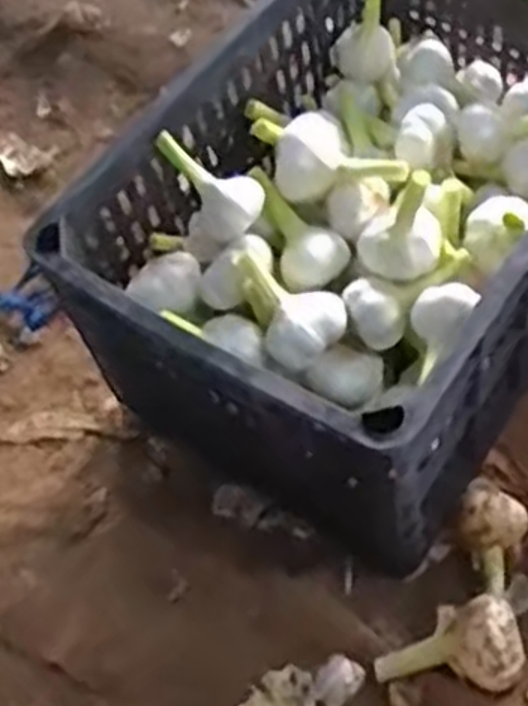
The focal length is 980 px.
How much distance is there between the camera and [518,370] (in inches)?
31.00

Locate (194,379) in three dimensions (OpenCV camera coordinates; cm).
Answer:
(-5.1, 1.8, 71.5)

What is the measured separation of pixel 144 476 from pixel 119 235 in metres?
0.195

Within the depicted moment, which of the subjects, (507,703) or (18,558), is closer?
(507,703)

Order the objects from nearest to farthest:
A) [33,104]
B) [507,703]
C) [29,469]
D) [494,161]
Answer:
[507,703] < [494,161] < [29,469] < [33,104]

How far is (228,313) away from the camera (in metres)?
0.706

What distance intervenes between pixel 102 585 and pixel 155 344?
0.746ft

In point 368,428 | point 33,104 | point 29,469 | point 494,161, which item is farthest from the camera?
point 33,104

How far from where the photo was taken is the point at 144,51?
1.062 m

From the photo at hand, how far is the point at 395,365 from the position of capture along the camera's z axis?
0.683 m

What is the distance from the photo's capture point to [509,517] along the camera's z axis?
70.9 cm

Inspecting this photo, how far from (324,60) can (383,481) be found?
363mm

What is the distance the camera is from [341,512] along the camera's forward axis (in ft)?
2.422

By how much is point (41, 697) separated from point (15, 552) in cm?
10.6

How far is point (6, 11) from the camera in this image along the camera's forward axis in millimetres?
1120

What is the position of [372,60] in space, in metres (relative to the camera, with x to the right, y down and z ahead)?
(0.094, -0.251, 0.820)

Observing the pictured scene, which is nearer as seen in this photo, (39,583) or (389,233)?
(389,233)

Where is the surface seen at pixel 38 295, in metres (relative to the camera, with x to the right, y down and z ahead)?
(-0.213, -0.055, 0.927)

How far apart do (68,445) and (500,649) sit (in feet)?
1.268

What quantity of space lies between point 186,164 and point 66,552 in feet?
1.015

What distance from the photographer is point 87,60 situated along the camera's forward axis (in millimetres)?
1070

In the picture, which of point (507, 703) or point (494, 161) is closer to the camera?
point (507, 703)

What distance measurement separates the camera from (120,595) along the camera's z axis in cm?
75.1
